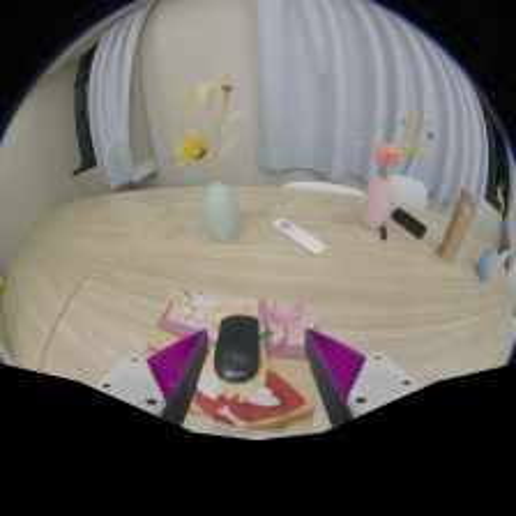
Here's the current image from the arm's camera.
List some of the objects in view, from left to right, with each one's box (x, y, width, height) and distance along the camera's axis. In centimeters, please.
- colorful mouse pad: [147, 290, 173, 143], 21.5 cm
- black rectangular object: [161, 332, 46, 94], 6.7 cm
- yellow flower: [175, 131, 32, 35], 30.2 cm
- light green vase: [203, 182, 37, 60], 37.4 cm
- black computer mouse: [214, 316, 46, 66], 23.3 cm
- white remote control: [274, 219, 51, 37], 46.6 cm
- white chair: [283, 182, 81, 14], 68.0 cm
- black rectangular object: [304, 332, 48, 94], 6.5 cm
- pink vase: [362, 173, 32, 57], 40.3 cm
- white chair: [392, 175, 36, 35], 86.1 cm
- black rectangular object: [392, 207, 34, 33], 46.8 cm

